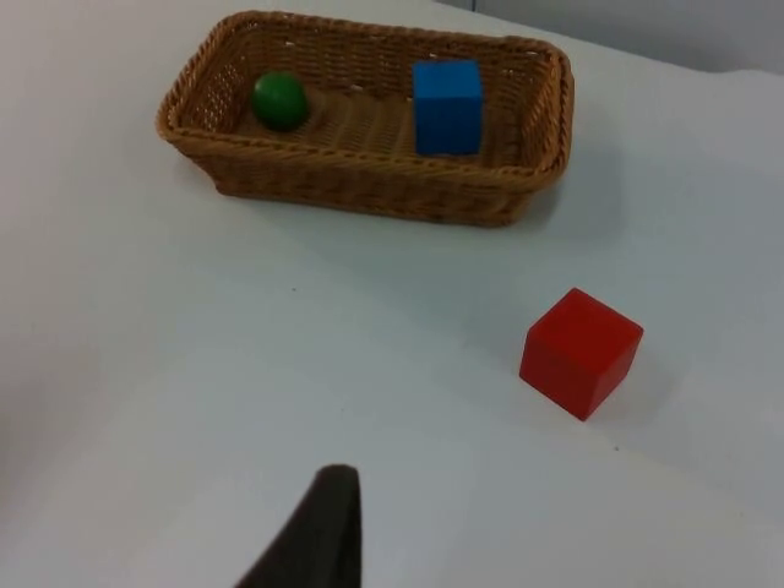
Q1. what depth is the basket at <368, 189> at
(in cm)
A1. 54 cm

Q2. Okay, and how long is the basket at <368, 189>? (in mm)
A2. 295 mm

